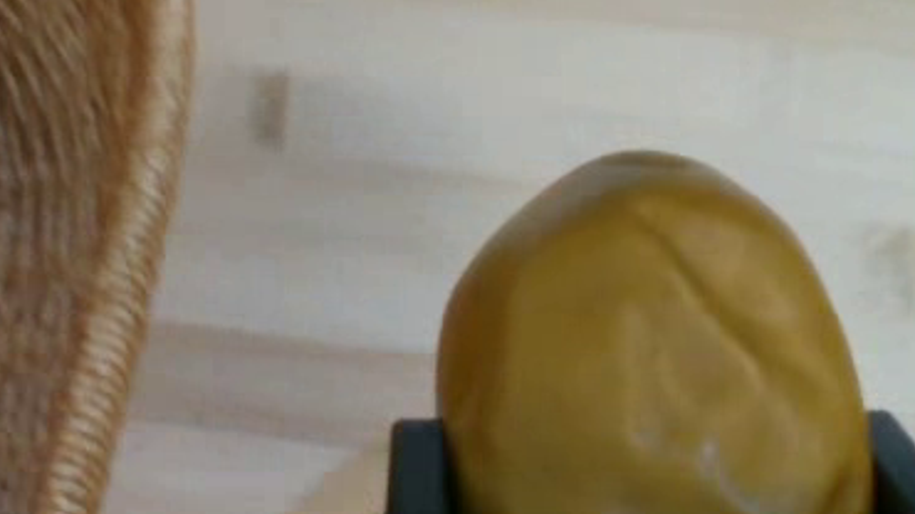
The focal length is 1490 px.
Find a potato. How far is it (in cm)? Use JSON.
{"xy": [659, 433], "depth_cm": 15.6}
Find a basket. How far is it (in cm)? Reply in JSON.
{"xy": [82, 137], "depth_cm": 34.0}
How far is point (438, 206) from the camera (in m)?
0.354
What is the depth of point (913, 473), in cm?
16.2
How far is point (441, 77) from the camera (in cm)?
36.9
